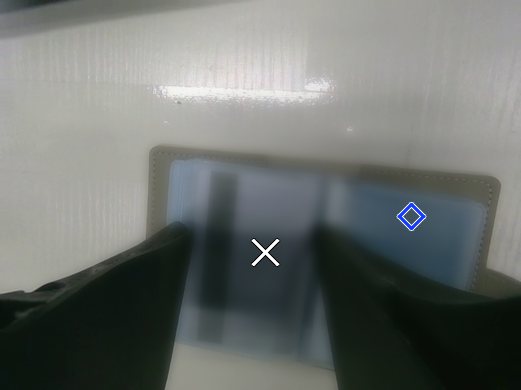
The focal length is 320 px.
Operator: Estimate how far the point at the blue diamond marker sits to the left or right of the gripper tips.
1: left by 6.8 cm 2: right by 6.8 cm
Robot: 2
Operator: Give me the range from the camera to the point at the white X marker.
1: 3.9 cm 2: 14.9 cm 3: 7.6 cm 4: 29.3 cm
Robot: 2
